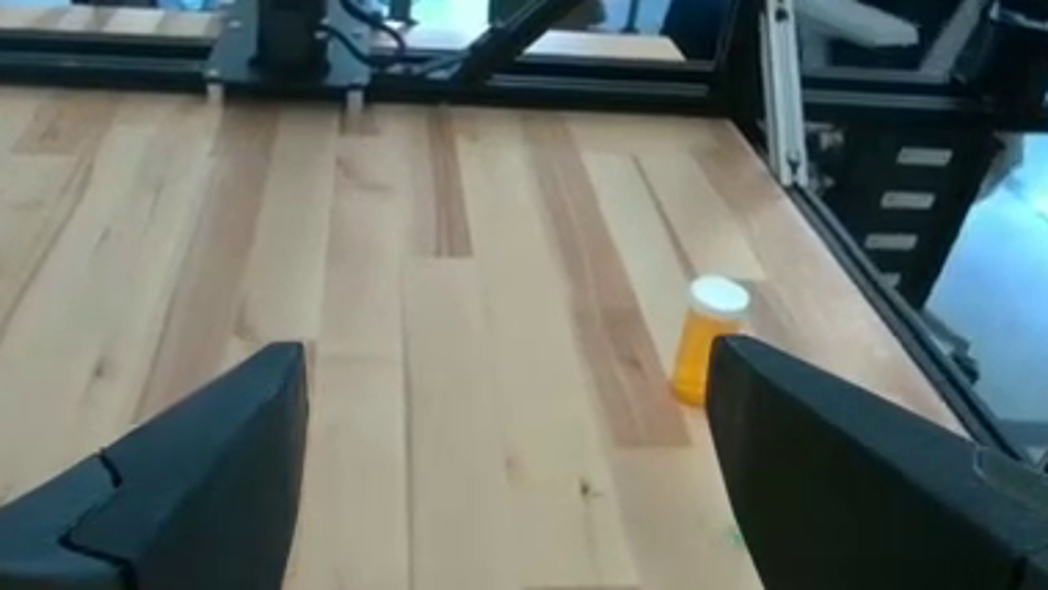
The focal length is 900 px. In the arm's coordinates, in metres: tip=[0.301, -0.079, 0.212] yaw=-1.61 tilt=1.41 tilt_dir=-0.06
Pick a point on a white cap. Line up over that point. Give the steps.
White cap: pixel (721, 296)
Spot straight below the gripper: below the picture
Gap right in the picture ~ 0.143 m
Gap up in the picture ~ 0.260 m
Picture right, in the arm's axes = (cos(yaw), sin(yaw)) = (cos(-1.61), sin(-1.61)) = (-0.039, -0.999)
Picture up, in the arm's axes = (-sin(yaw), cos(yaw)) = (0.999, -0.039)
Move = gap right * picture right + gap up * picture up = 0.143 * (-0.039, -0.999) + 0.260 * (0.999, -0.039) = (0.254, -0.153) m
Target = tip + move = (0.301, -0.079) + (0.254, -0.153) = (0.555, -0.232) m
Distance to move = sqrt(0.254**2 + (-0.153)**2) = 0.297 m
Lined up before the move (within 0.02 m)? 0.297 >= 0.02, so no
